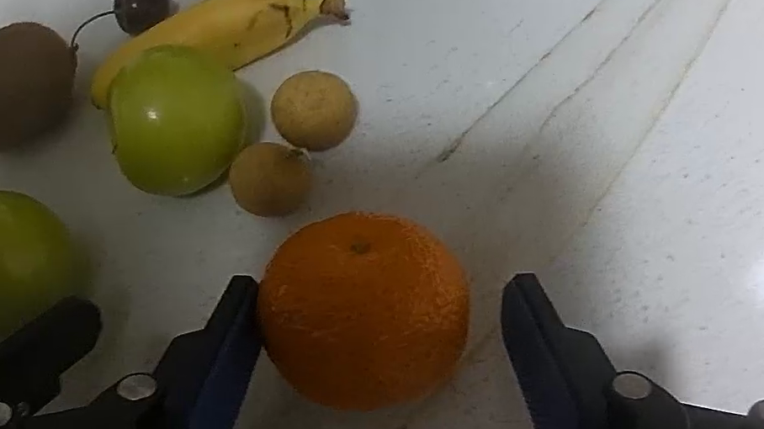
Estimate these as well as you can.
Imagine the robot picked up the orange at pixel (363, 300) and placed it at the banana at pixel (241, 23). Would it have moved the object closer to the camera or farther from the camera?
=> farther
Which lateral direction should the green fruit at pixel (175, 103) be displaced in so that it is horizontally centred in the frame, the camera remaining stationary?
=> right
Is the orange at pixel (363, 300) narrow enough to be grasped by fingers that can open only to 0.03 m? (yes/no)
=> no
